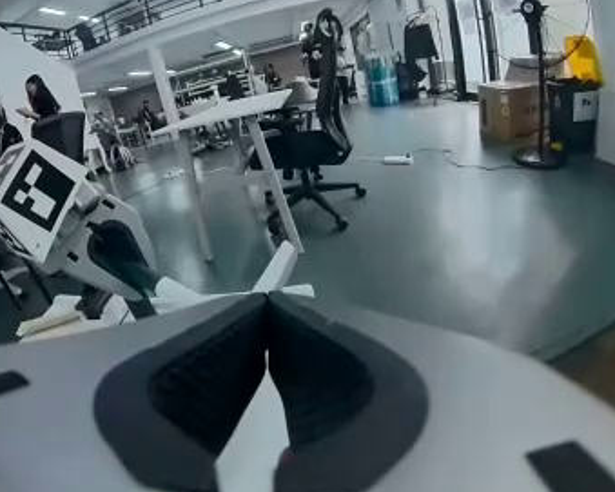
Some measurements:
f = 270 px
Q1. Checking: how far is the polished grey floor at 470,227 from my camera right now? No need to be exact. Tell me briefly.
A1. About 129cm.

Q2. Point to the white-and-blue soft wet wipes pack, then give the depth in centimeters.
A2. The camera can't see the white-and-blue soft wet wipes pack from here.

